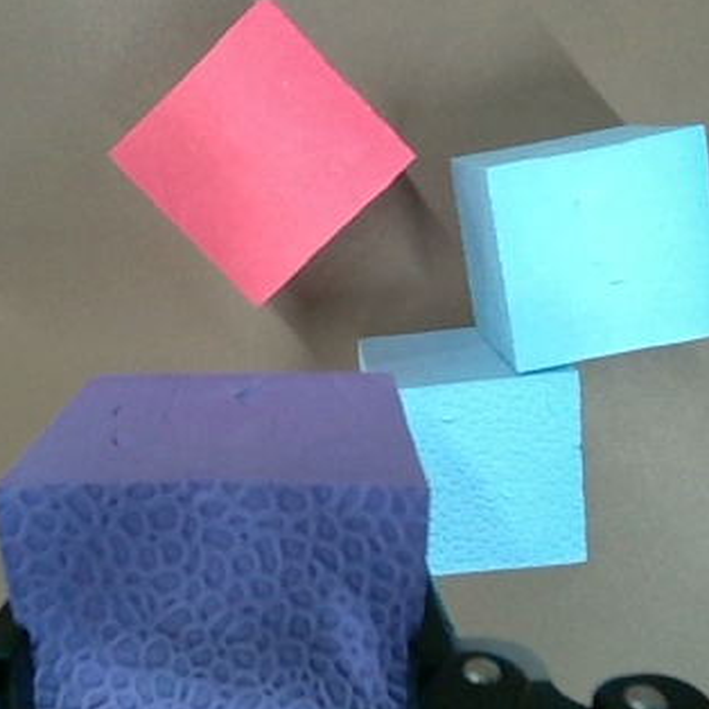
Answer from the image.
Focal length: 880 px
If the robot picked up the light blue block at pixel x=588, y=233, it would carry it to the purple block at pixel x=213, y=534 by moving it to the left in the frame.
toward the light blue block at pixel x=588, y=233, the camera-relative depth direction for the purple block at pixel x=213, y=534: farther
Moving the pink block at pixel x=263, y=154 over to the light blue block at pixel x=588, y=233 requires a horizontal shift in the frame to the right.
the depth move for the purple block at pixel x=213, y=534 to reach the pink block at pixel x=263, y=154, relative to the camera, is farther
